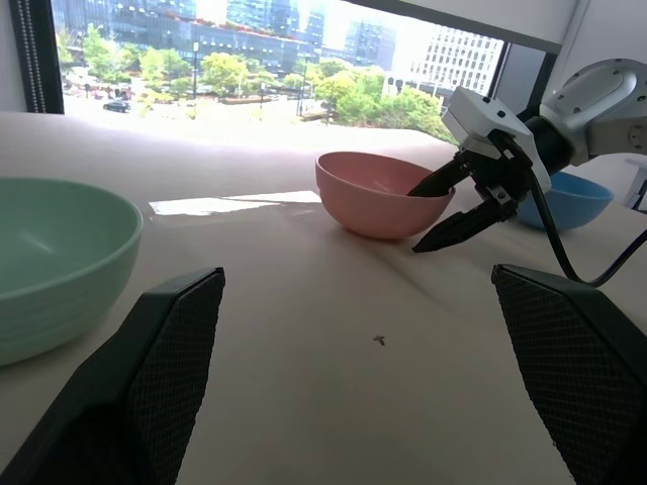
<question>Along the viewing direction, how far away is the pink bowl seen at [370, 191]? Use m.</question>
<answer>About 0.294 meters.</answer>
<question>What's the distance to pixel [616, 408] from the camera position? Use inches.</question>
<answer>About 2.4 inches.</answer>
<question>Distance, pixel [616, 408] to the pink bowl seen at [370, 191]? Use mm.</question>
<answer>About 241 millimeters.</answer>
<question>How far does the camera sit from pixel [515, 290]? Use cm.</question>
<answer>About 9.4 centimeters.</answer>
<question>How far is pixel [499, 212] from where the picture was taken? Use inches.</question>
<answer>About 11.4 inches.</answer>
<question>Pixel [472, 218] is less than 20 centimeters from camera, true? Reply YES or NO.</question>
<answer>NO.</answer>
